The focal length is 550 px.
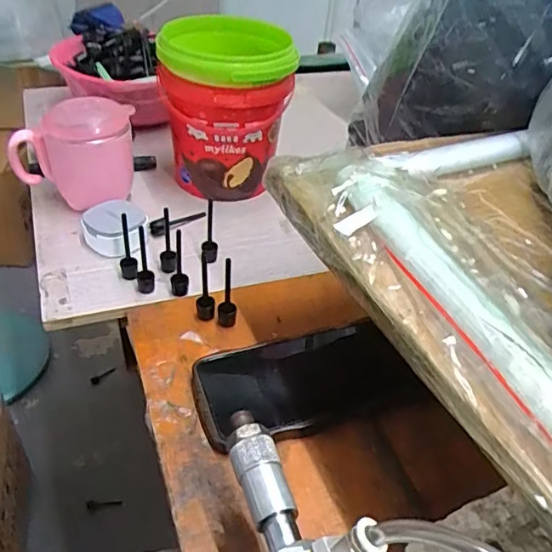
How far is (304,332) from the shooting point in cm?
43.2

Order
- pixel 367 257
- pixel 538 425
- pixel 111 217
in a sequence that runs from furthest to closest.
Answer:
pixel 111 217, pixel 367 257, pixel 538 425

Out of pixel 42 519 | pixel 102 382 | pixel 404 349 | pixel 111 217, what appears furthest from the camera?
pixel 102 382

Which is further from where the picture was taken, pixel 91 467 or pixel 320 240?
pixel 91 467

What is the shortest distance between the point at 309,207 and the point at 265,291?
0.499 ft

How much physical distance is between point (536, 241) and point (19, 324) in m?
1.269

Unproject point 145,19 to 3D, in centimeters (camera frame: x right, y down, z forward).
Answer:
(-27.3, -53.6, 115.4)

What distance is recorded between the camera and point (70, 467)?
3.657 feet

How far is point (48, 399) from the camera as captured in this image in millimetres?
1252

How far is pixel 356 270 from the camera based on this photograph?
298mm

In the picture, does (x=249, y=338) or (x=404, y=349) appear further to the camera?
(x=249, y=338)

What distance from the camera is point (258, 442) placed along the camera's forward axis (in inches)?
10.88

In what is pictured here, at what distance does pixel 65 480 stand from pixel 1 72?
89.4cm

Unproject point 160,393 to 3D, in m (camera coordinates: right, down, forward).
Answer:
(-0.081, 0.083, 0.386)

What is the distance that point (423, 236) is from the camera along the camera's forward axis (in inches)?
11.52

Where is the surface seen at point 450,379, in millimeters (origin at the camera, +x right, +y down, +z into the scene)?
(75, 45, 237)

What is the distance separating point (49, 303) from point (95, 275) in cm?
4.7

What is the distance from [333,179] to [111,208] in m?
0.248

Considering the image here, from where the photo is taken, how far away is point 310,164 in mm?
378

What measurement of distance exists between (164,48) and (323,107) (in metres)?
0.409

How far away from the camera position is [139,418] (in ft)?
3.702

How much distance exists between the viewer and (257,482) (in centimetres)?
26.3

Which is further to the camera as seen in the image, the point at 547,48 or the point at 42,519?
the point at 42,519
